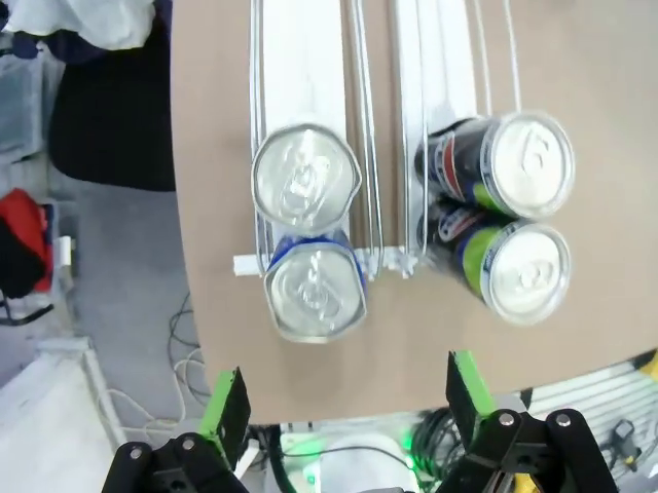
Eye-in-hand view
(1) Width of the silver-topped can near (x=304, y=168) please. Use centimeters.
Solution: roughly 4.9 cm
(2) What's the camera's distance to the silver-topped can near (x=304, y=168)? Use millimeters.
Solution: About 164 mm from the camera.
